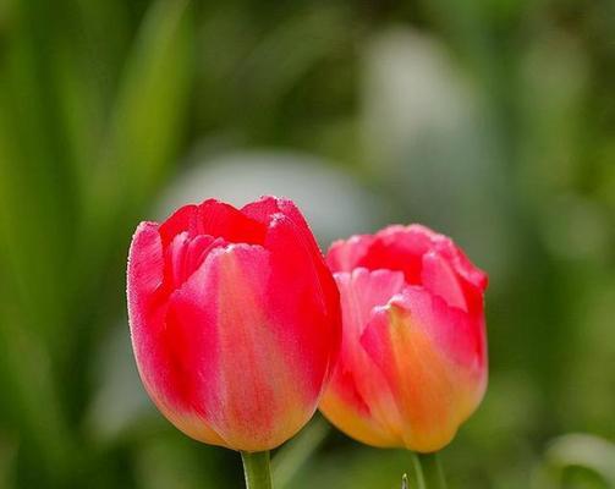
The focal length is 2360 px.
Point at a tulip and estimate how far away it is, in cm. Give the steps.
Location: (232, 322)
Edges: (210, 199), (250, 459)
Apparent size = sqrt((250 - 210)^2 + (459 - 199)^2) = 263 px
Actual size: about 6.2 cm
Depth = focal length * actual size / apparent size = 2360 * 6.2 / 263 = 55.6 cm
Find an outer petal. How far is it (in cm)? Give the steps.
Location: (157, 335)
Edges: (137, 227), (191, 435)
Apparent size = sqrt((191 - 137)^2 + (435 - 227)^2) = 215 px
Actual size: about 5.1 cm
Depth = focal length * actual size / apparent size = 2360 * 5.1 / 215 = 56.0 cm
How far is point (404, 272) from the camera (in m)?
0.620
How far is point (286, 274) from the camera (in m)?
0.557
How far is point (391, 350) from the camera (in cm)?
59.2
